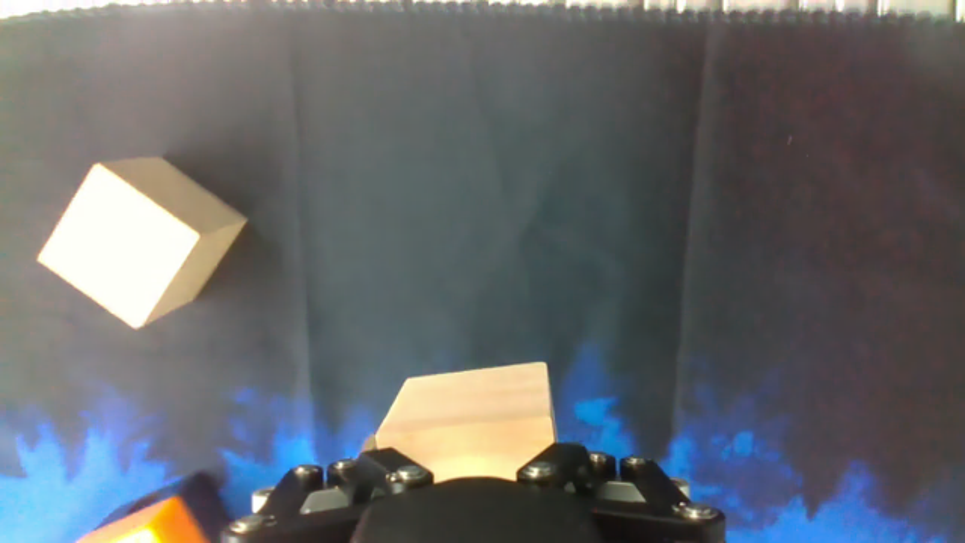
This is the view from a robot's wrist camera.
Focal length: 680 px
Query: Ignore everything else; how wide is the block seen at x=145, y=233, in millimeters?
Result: 79mm
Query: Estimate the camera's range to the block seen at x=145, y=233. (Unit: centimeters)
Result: 32.8cm
